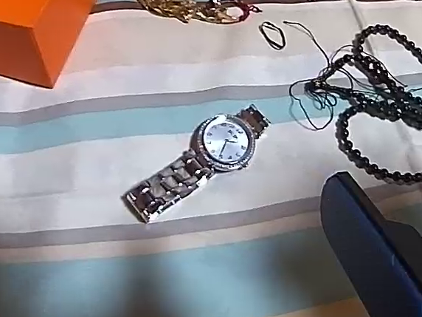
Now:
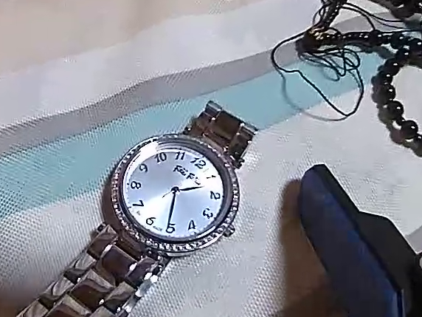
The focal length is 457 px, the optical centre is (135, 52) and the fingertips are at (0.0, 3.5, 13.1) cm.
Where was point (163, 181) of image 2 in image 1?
[222, 135]
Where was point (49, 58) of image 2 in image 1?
[175, 61]
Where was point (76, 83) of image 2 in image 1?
[187, 79]
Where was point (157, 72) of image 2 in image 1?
[229, 82]
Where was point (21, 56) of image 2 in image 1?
[159, 56]
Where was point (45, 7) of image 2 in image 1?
[175, 29]
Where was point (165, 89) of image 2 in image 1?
[231, 92]
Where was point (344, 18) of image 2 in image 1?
[336, 77]
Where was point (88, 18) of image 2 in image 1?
[199, 43]
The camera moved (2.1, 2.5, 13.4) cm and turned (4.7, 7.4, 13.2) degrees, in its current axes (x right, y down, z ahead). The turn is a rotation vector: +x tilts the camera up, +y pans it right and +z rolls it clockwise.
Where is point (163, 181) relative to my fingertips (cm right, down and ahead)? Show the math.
Match in image 1: (222, 135)
Lens distortion: small
Without the rotation = (222, 135) rotated by (-4.7, -7.4, -13.2) degrees = (184, 157)
Parallax in y = 157 - 181 = -24 px
Pixels from centre = 157 - 52 = 105 px
Depth = (focal length · move down - pixels from centre · move ahead) / parallax = (457 · 2.5 - 105 · 13.4) / (-24) = (1142.5 - 1407) / (-24) = -264.5 / (-24) = 11.0 cm
Right of the camera = (x - centre x) · depth / focal length = (163 - 135) · 11.0 / 457 = 0.7 cm
Down from the camera = (y - centre y) · depth / focal length = (181 - 52) · 11.0 / 457 = 3.1 cm
From the fingertips = (right, down, depth) - fingertips = (0.7, 3.1, 11.0) - (0.0, 3.5, 13.1) = (0.7, -0.4, -2.1) cm
Between the fingers? yes
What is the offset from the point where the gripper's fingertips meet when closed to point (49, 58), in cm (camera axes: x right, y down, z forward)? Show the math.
Match in image 1: (175, 61)
Lens distortion: small
Without the rotation = (175, 61) rotated by (-4.7, -7.4, -13.2) degrees = (122, 96)
Parallax in x = 122 - 49 = 73 px
Pixels from centre = 122 - 135 = -13 px
Depth = (focal length · move right - pixels from centre · move ahead) / parallax = (457 · 2.1 - (-13) · 13.4) / 73 = (959.7 - (-174.2)) / 73 = 1133.9 / 73 = 15.5 cm
Right of the camera = (x - centre x) · depth / focal length = (49 - 135) · 15.5 / 457 = -2.9 cm
Down from the camera = (y - centre y) · depth / focal length = (58 - 52) · 15.5 / 457 = 0.2 cm
From the fingertips = (right, down, depth) - fingertips = (-2.9, 0.2, 15.5) - (0.0, 3.5, 13.1) = (-2.9, -3.3, 2.4) cm
Between the fingers? no
